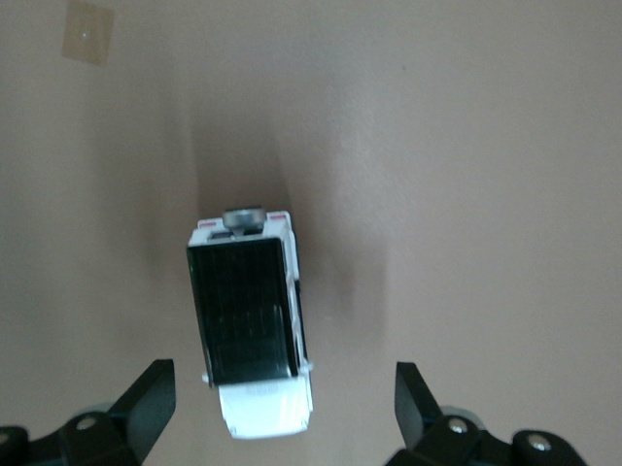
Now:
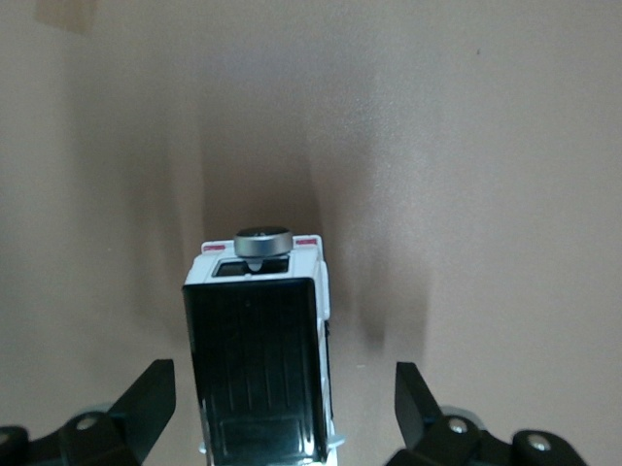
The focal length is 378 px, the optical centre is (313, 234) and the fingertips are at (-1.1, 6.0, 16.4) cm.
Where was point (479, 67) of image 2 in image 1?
[406, 80]
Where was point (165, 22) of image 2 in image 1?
[163, 54]
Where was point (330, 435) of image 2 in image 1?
[303, 362]
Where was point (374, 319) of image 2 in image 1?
[338, 282]
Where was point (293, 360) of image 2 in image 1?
[268, 300]
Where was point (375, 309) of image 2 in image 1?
[339, 273]
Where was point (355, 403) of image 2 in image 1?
[326, 349]
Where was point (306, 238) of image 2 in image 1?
[277, 214]
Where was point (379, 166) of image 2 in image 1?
[333, 158]
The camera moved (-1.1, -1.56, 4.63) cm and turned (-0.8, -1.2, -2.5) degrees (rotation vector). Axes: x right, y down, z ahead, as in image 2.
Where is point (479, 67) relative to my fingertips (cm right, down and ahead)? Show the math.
In image 1: (406, 80)
Lens distortion: small
Without the rotation = (406, 80) rotated by (0.8, 1.2, 2.5) degrees = (422, 77)
Parallax in x = 422 − 479 = -57 px
Pixels from centre = 422 − 313 = 109 px
Depth = (focal length × move right − pixels from centre × move ahead) ÷ parallax = (378 × (-1.1) − 109 × 4.63) ÷ (-57) = (-415.8 − 504.67) ÷ (-57) = -920.47 ÷ (-57) = 16.1 cm
Right of the camera ≈ 7.2 cm
Down from the camera ≈ -7.3 cm
From the fingertips = (right, down, depth) − fingertips = (7.2, -7.3, 16.1) − (-1.1, 6.0, 16.4) = (8.3, -13.3, -0.3) cm
Is that point where the fingertips would close? no
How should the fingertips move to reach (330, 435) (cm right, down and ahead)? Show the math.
In image 1: (303, 362)
Lens distortion: small
Without the rotation = (303, 362) rotated by (0.8, 1.2, 2.5) degrees = (306, 356)
Parallax in y = 356 − 435 = -79 px
Pixels from centre = 356 − 234 = 122 px
Depth = (focal length × move down − pixels from centre × move ahead) ÷ parallax = (378 × (-1.56) − 122 × 4.63) ÷ (-79) = (-589.68 − 564.86) ÷ (-79) = -1154.54 ÷ (-79) = 14.6 cm
Right of the camera = (x − centre x) × depth ÷ focal length = (330 − 313) × 14.6 ÷ 378 = 0.7 cm
Down from the camera = (y − centre y) × depth ÷ focal length = (435 − 234) × 14.6 ÷ 378 = 7.8 cm
From the fingertips = (right, down, depth) − fingertips = (0.7, 7.8, 14.6) − (-1.1, 6.0, 16.4) = (1.8, 1.8, -1.8) cm
Is that point where the fingertips would close? maybe
